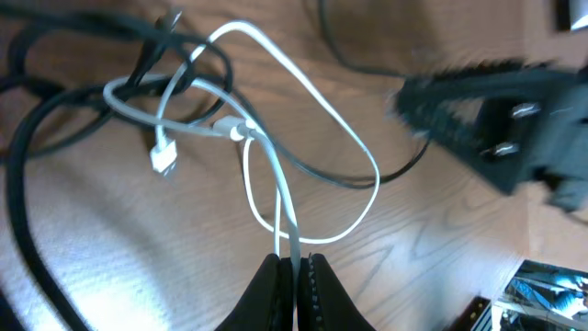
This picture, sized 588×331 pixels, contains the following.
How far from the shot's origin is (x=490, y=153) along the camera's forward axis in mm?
163

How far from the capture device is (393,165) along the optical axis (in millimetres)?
353

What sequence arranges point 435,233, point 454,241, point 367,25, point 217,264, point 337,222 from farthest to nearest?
point 454,241, point 435,233, point 367,25, point 337,222, point 217,264

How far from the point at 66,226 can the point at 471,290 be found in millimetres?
606

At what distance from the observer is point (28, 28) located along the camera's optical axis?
0.14 m

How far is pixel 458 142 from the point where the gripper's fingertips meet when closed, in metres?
0.12

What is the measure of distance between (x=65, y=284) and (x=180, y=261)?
0.197 feet

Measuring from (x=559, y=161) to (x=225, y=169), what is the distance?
0.634 feet

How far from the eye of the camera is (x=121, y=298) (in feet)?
0.56

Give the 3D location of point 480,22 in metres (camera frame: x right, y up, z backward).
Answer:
(0.325, 0.253, -0.521)

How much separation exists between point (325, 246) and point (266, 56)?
0.18 m

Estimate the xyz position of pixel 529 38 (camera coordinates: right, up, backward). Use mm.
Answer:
(541, 296, -684)

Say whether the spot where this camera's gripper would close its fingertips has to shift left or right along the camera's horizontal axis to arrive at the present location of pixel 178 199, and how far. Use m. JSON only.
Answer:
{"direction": "left", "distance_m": 0.075}

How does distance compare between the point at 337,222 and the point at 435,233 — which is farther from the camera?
the point at 435,233

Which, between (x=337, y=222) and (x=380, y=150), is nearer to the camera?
(x=337, y=222)

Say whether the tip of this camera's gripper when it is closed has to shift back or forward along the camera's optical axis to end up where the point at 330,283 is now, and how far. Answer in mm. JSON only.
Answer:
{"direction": "back", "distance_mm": 22}

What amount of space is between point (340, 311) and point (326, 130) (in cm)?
22.7

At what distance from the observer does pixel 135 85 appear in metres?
0.17

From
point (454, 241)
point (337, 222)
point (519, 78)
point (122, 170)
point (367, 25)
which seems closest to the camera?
point (519, 78)

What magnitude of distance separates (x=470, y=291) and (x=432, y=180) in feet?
0.85

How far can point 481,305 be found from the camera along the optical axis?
0.54 meters

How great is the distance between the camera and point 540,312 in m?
1.99

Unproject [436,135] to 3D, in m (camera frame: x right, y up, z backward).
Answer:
(0.081, 0.017, -0.171)

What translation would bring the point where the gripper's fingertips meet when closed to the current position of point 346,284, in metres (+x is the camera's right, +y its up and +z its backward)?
(0.053, -0.088, -0.209)

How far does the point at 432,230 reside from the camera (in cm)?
42.4

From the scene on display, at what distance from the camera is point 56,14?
14.9 cm

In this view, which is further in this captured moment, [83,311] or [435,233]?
[435,233]
